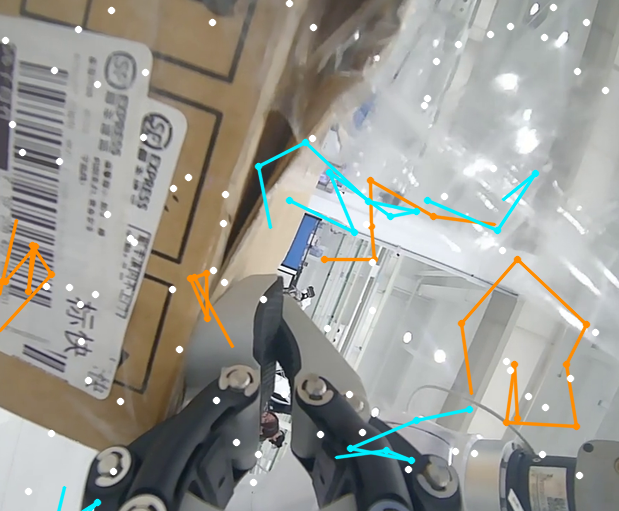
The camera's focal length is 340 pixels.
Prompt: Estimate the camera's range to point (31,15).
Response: 73 millimetres

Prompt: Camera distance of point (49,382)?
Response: 93 millimetres

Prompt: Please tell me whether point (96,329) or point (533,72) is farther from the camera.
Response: point (533,72)

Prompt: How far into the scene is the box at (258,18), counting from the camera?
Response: 74 millimetres

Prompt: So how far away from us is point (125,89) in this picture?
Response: 77 millimetres

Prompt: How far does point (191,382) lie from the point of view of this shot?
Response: 92 millimetres

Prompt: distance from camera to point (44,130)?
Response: 78 millimetres

